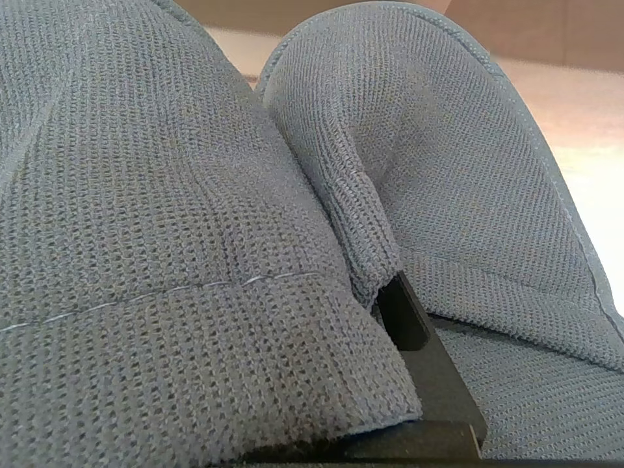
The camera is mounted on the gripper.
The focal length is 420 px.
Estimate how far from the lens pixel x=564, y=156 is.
70.7cm

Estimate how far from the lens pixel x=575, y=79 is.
72.7cm

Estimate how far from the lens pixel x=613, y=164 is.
70.8cm

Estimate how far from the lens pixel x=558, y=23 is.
73.9cm

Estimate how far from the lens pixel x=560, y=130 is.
71.3cm

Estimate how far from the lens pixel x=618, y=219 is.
69.3cm

